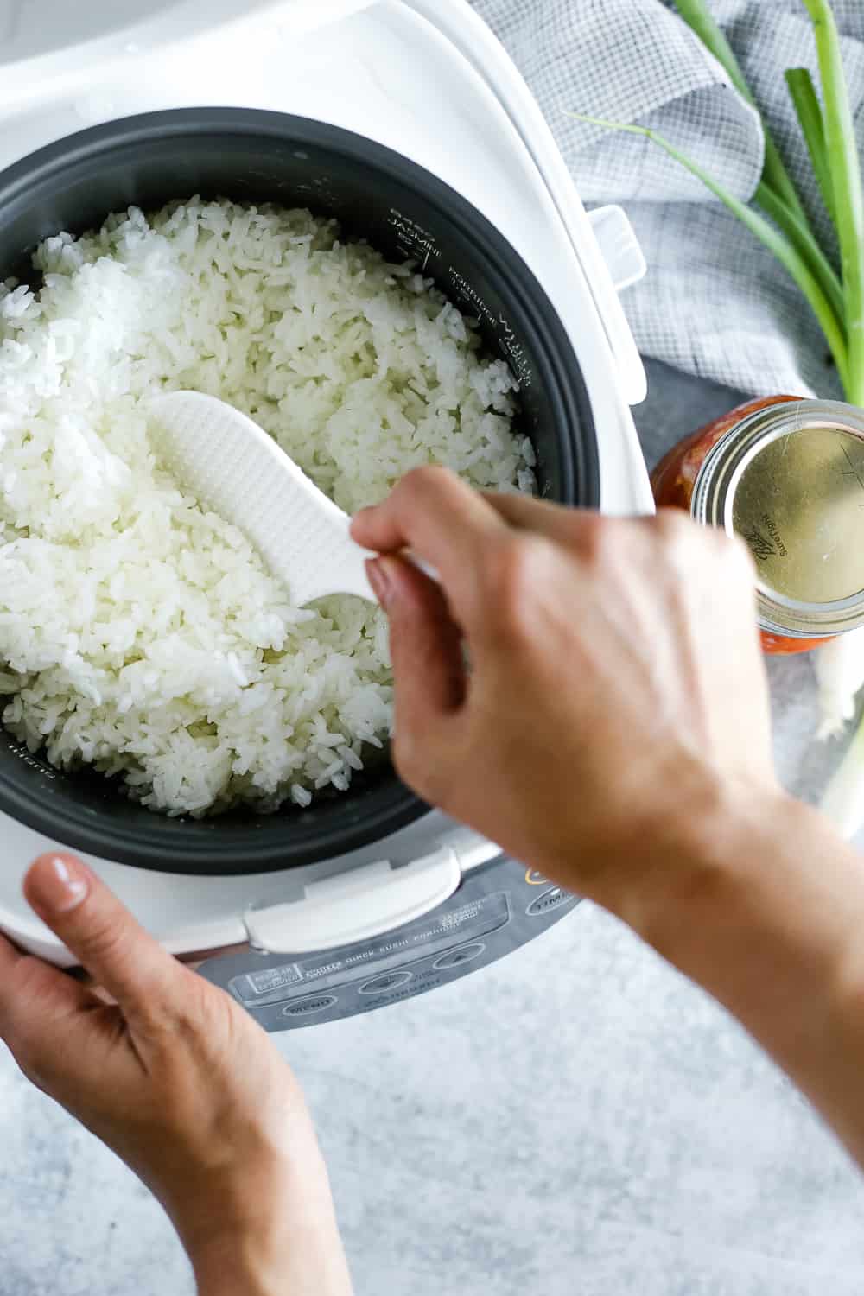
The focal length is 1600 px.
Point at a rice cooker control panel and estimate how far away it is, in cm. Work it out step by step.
Location: (398, 954)
Edges: (243, 1003), (571, 894)
Apparent size = √((571 - 243)² + (1003 - 894)²) = 346 px
Physical size ≈ 13.9 cm
Distance from the camera = focal length × physical size / apparent size = 1600 × 13.9 / 346 = 64.3 cm
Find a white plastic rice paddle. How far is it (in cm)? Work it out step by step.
Location: (262, 495)
Edges: (161, 397), (373, 599)
Apparent size = √((373 - 161)² + (599 - 397)²) = 293 px
Physical size ≈ 11.6 cm
Distance from the camera = focal length × physical size / apparent size = 1600 × 11.6 / 293 = 63.3 cm
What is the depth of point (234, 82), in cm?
60.3
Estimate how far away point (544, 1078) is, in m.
0.815
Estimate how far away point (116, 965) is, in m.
0.547
